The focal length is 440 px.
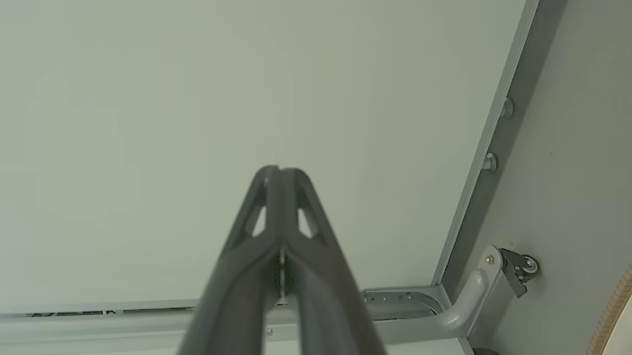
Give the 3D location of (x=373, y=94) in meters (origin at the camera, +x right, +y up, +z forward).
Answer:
(0.088, 0.127, 0.680)

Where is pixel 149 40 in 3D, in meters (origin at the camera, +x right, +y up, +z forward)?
(-0.226, 0.186, 0.569)

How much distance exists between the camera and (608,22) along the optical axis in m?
0.593

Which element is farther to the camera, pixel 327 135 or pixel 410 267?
pixel 410 267

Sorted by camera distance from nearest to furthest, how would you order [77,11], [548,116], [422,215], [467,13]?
[77,11] < [467,13] < [548,116] < [422,215]

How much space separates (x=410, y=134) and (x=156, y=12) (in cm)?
43.3

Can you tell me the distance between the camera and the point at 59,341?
2.443ft

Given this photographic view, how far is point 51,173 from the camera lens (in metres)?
0.650

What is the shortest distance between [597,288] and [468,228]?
0.331 meters

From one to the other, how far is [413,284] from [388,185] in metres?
0.283

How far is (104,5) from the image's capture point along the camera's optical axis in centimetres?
52.9

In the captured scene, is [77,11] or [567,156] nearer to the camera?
[77,11]

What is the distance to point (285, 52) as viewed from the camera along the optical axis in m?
0.616

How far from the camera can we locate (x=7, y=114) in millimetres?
578

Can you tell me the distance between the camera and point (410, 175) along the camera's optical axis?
0.788m

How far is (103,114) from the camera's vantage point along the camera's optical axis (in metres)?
0.616

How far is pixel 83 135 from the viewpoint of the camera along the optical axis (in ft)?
2.054

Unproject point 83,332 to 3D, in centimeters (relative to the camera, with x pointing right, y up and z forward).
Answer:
(-42.1, -28.2, 77.6)

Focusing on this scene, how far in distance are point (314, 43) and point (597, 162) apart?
0.415 m

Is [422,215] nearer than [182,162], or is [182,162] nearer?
[182,162]

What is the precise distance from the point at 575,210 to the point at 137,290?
751 millimetres

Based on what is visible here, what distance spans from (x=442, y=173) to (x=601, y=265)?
0.259 m

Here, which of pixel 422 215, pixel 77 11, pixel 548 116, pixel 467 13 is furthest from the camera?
pixel 422 215
